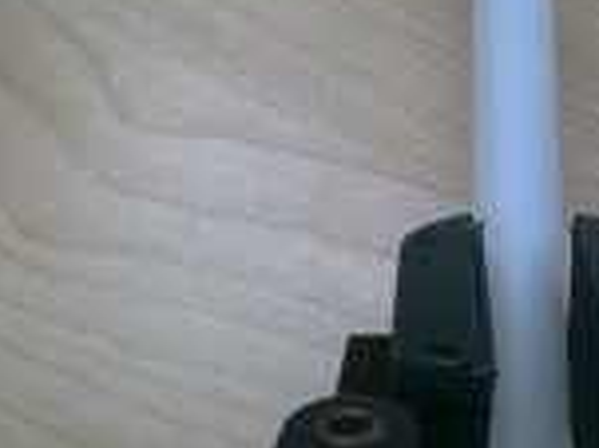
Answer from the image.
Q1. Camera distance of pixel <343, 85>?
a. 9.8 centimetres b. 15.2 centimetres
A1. b.

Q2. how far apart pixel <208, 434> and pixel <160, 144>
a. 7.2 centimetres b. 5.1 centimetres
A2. b.

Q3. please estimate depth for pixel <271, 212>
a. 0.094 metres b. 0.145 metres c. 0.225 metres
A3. b.

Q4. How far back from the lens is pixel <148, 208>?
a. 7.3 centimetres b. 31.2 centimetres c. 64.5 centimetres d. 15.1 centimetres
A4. d.

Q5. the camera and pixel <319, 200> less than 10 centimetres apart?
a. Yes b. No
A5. b.

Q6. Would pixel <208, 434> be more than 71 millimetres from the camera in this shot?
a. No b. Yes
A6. b.

